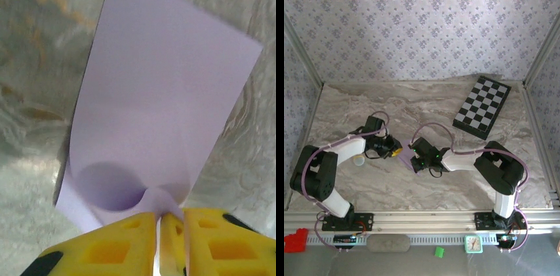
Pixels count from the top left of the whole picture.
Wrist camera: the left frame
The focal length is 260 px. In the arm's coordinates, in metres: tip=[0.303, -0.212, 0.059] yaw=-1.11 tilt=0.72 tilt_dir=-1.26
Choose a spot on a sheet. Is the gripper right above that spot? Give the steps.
Sheet: pixel (155, 102)
Spot straight below the gripper: (106, 165)
Offset right in the image ≈ 0.030 m
Offset up in the image ≈ 0.024 m
Image right, in the arm's axes = (cos(yaw), sin(yaw)) = (cos(-1.11), sin(-1.11)) = (0.445, -0.896)
Image up, in the arm's axes = (-sin(yaw), cos(yaw)) = (0.896, 0.445)
Move = offset right · image right + offset up · image up = 0.030 · (0.445, -0.896) + 0.024 · (0.896, 0.445) = (0.035, -0.016) m
Goal = tip + move = (0.303, -0.212) + (0.035, -0.016) = (0.338, -0.228) m
Distance to move = √(0.035² + (-0.016)²) = 0.038 m
Lined up (within 0.02 m)? 0.038 ≥ 0.02, so no
